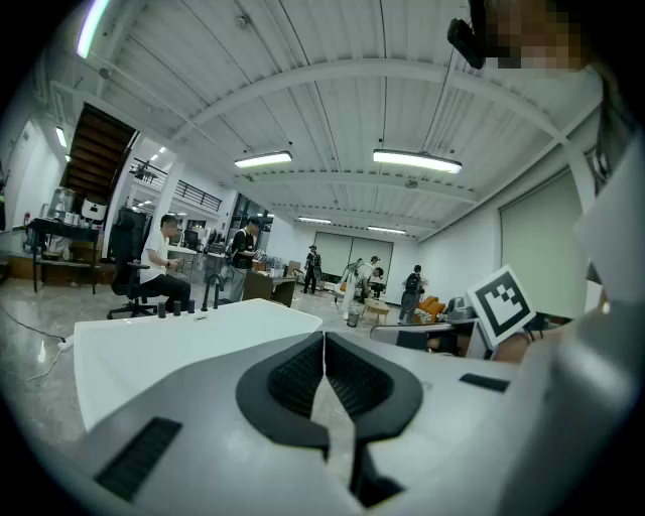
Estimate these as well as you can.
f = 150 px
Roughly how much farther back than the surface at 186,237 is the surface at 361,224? By about 1.59 m.
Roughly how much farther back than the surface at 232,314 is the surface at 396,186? By about 1.53 m.
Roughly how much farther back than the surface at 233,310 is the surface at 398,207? By about 2.64 m.
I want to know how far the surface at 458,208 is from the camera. Estimated at 2.81 m.
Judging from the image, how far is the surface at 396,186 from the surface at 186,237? Approximately 5.68 m.
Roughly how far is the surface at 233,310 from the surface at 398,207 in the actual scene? Approximately 4.25 m.
